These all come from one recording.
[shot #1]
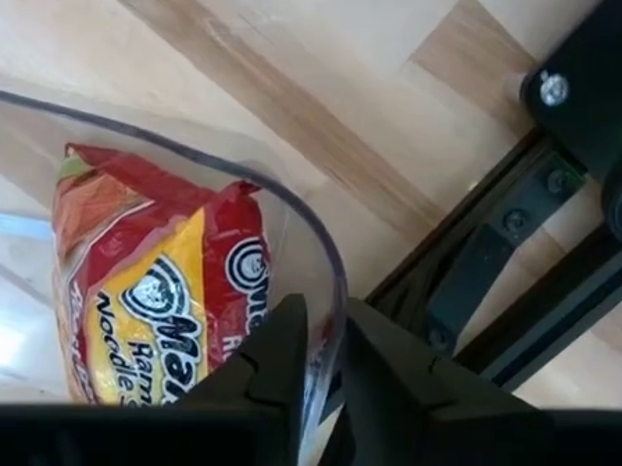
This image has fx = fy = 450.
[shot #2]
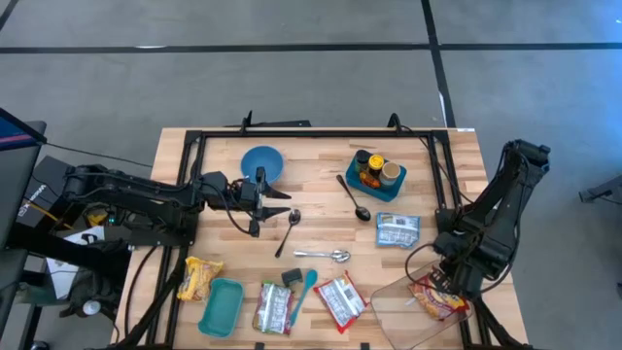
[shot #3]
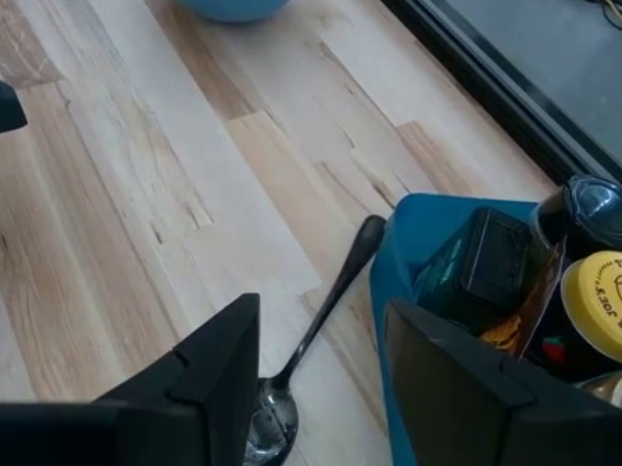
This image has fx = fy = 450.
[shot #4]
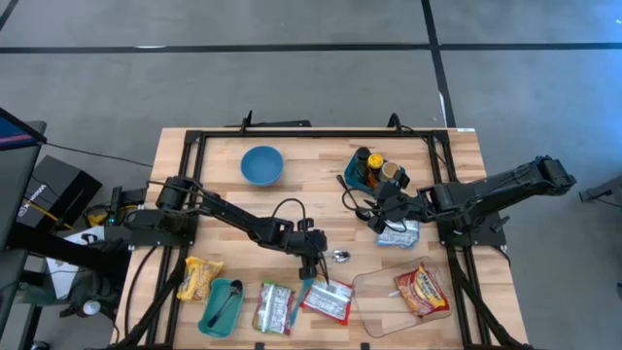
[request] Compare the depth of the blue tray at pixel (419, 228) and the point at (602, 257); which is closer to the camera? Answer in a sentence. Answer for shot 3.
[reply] Of the blue tray at pixel (419, 228) and the point at (602, 257), nearest the camera position is the point at (602, 257).
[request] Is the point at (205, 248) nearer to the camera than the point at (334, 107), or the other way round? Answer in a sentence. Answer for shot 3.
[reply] Between the point at (334, 107) and the point at (205, 248), the lens is nearest to the point at (205, 248).
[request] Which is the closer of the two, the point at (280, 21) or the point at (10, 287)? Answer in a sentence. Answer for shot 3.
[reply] Comparing the point at (280, 21) with the point at (10, 287), the nearer to the camera is the point at (10, 287).
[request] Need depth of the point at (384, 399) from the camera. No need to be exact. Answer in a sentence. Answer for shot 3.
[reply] As far as I can tell, the point at (384, 399) is 0.26 m from the camera.
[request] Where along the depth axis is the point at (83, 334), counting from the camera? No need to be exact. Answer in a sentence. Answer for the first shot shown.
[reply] As far as I can tell, the point at (83, 334) is 0.14 m from the camera.
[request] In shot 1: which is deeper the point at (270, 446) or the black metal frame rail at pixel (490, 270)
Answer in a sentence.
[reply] Of the point at (270, 446) and the black metal frame rail at pixel (490, 270), the one sitting further away is the black metal frame rail at pixel (490, 270).
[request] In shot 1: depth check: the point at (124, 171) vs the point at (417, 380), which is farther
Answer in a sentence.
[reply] Given the point at (124, 171) and the point at (417, 380), the farther one from the lens is the point at (124, 171).
